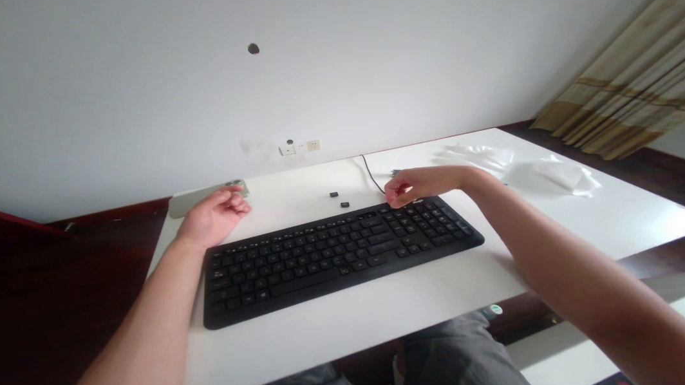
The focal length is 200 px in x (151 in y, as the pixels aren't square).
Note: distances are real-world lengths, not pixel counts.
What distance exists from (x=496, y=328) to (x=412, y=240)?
0.80 metres

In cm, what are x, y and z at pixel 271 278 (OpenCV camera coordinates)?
(-10.2, 16.2, 27.3)

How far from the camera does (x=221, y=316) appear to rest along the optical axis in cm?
24.1

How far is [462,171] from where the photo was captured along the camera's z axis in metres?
0.28

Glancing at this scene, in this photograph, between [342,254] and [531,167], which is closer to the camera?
[342,254]

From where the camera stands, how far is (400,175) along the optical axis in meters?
0.35

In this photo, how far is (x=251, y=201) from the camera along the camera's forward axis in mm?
424

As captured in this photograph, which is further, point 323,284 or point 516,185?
point 516,185

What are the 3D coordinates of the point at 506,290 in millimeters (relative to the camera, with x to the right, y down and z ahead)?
(220, 174, 264)

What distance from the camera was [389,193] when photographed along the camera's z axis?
1.223 ft

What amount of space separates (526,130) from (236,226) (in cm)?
250.7

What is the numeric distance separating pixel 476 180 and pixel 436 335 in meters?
0.38

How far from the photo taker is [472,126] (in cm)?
161.1

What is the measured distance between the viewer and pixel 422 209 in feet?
1.17

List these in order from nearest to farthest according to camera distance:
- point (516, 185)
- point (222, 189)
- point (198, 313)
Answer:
point (198, 313), point (222, 189), point (516, 185)

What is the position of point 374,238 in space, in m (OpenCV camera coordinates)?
(0.051, 0.096, 0.314)

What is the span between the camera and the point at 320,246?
30.7cm

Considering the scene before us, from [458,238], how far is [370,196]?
0.594 feet

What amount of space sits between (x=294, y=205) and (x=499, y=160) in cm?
48.6

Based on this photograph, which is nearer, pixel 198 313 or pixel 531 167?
pixel 198 313

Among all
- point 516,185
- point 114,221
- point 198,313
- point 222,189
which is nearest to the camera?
point 198,313

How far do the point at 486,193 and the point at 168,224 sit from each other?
54.9 centimetres

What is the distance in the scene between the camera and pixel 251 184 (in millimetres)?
466
